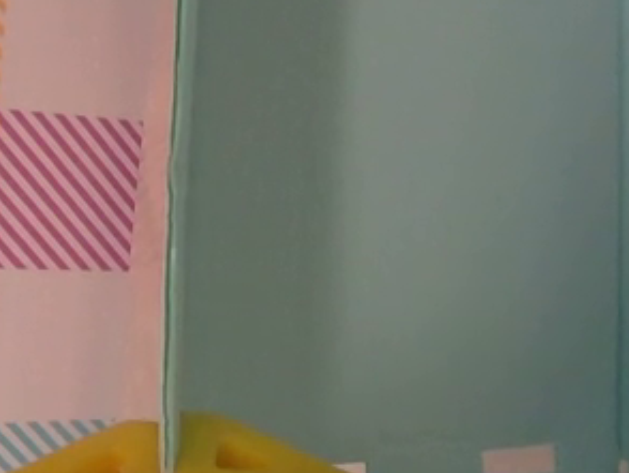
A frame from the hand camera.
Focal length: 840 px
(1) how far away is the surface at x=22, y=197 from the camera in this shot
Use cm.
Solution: 44.1 centimetres
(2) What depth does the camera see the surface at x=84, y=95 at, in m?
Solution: 0.450 metres
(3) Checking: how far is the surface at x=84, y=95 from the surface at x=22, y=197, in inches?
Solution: 2.6 inches
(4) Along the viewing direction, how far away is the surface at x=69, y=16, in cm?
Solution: 43.8 centimetres
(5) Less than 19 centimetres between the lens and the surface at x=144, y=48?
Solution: no
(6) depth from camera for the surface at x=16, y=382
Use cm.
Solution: 45.6 centimetres
